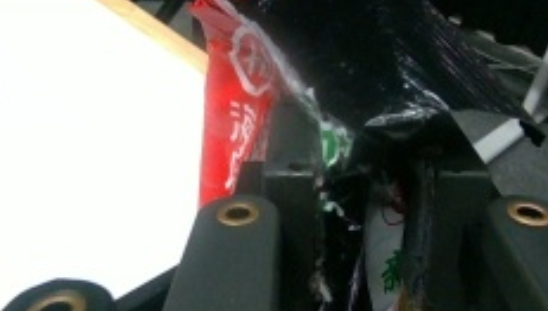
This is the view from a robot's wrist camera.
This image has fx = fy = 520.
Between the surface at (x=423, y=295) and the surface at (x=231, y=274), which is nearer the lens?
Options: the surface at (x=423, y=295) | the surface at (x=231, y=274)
the surface at (x=231, y=274)
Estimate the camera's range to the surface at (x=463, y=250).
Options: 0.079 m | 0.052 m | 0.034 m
0.079 m
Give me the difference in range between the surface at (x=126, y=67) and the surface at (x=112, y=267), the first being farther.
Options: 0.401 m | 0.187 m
0.187 m
